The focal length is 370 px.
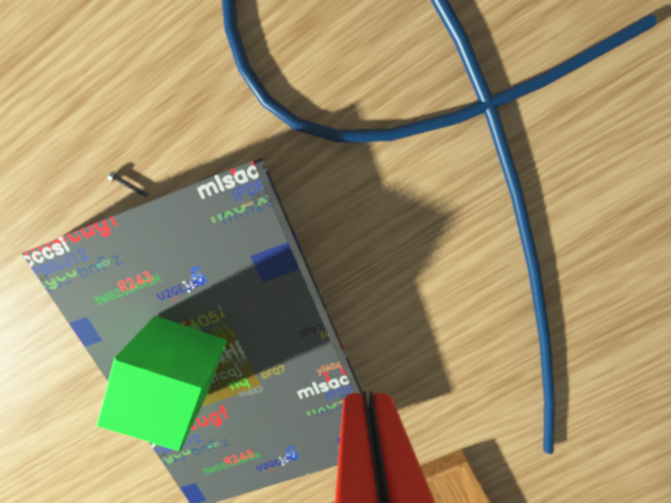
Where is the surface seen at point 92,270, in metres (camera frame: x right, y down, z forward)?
(-0.123, 0.010, 0.188)

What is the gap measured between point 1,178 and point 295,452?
0.736ft

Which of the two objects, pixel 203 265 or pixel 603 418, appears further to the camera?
pixel 603 418

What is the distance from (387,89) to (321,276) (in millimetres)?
107

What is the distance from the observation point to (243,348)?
0.664 ft

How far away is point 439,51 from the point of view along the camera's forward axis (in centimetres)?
18.3

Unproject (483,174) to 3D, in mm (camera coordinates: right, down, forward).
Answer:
(80, -42, 202)

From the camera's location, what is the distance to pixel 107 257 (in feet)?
0.609

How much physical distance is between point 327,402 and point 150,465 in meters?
0.148

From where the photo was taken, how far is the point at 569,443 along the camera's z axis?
0.851 feet

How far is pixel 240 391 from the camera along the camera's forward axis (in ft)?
0.692

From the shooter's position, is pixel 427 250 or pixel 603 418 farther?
pixel 603 418

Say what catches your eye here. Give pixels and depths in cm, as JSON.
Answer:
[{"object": "cube", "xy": [160, 383], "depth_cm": 16.2}, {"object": "book", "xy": [229, 293], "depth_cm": 19.3}, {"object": "bolt", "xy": [115, 177], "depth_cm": 19.6}]

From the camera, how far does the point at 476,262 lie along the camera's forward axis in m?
0.217

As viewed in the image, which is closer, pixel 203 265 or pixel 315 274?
pixel 203 265

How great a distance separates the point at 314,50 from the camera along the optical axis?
7.18 inches

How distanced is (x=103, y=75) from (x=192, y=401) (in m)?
0.164

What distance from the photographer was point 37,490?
267 millimetres
